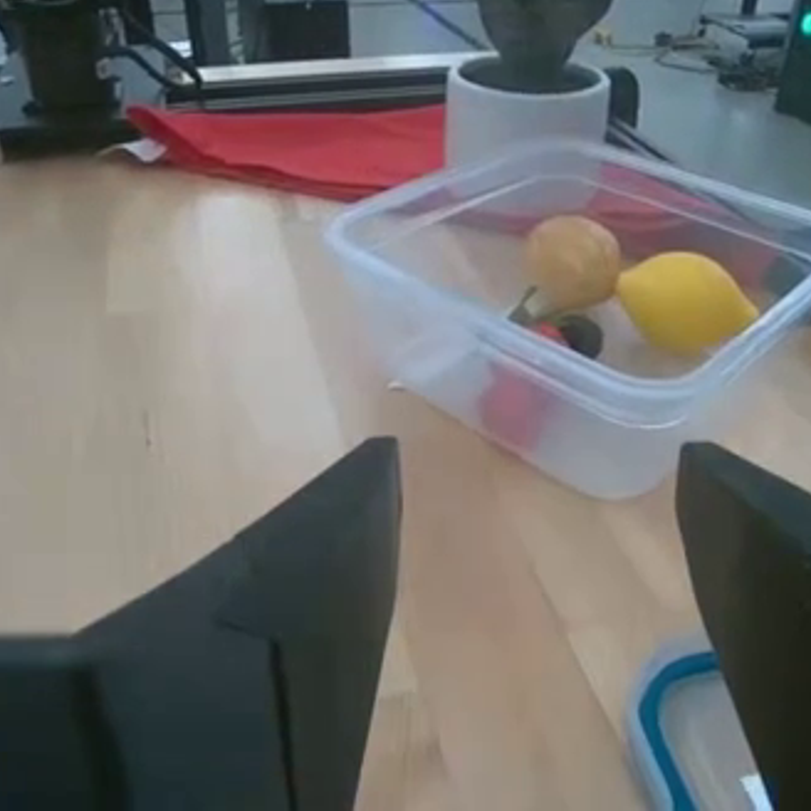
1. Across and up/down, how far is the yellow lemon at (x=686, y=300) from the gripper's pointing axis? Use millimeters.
right by 90 and down by 46
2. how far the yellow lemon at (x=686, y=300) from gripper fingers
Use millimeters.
265
